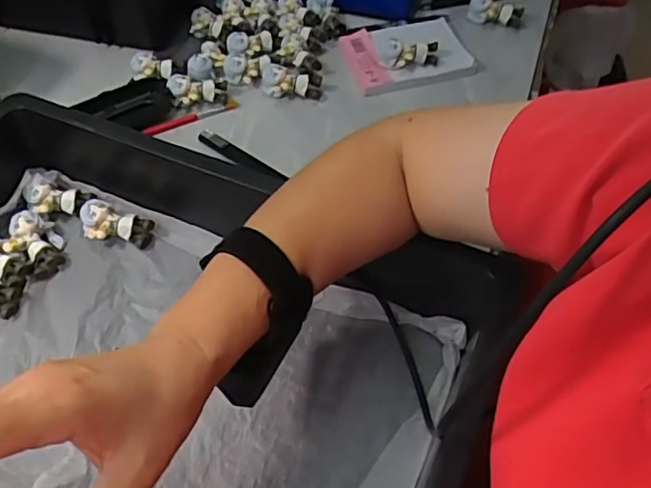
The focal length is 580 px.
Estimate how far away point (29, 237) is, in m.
0.481
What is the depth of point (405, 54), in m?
0.585
